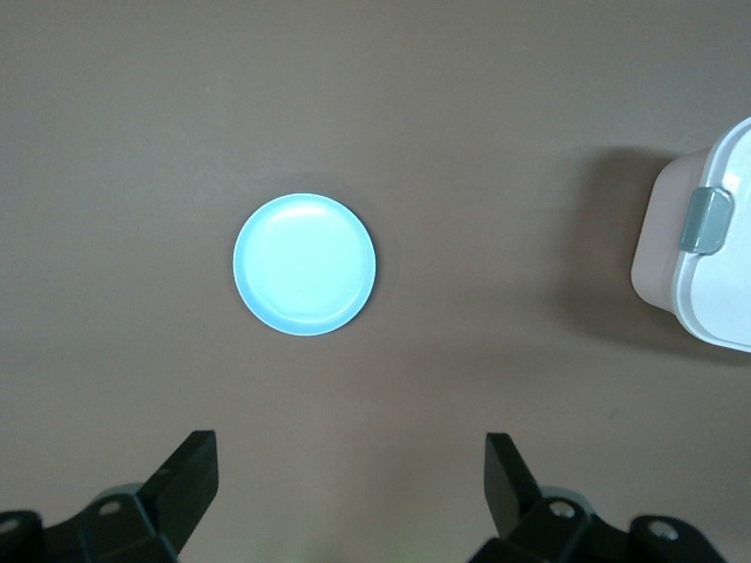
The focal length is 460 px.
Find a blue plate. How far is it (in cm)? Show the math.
Location: (303, 249)
Endpoints: (234, 264), (374, 264)
Size in the image = 374 - 234 = 140 px
Real size ≈ 18.4 cm
Depth = focal length * real size / size in the image = 460 * 18.4 / 140 = 60.5 cm
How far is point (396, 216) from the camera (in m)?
0.60
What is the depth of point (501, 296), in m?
0.61
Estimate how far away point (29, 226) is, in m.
0.61
